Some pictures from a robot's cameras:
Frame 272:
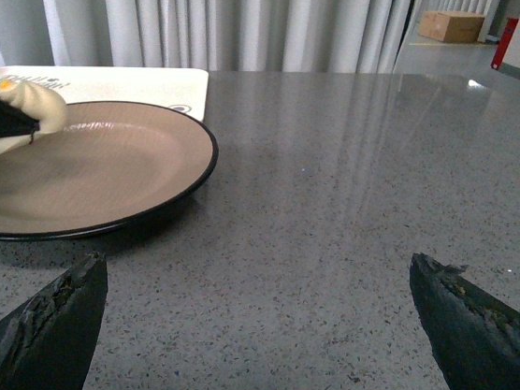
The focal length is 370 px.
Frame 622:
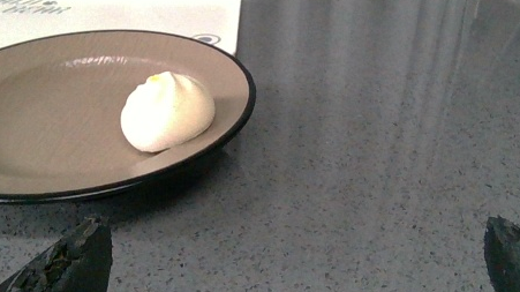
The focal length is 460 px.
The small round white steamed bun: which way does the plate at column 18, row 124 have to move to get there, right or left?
right

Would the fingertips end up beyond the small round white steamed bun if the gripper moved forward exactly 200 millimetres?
yes

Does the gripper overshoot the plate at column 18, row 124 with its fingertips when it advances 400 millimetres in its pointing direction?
yes

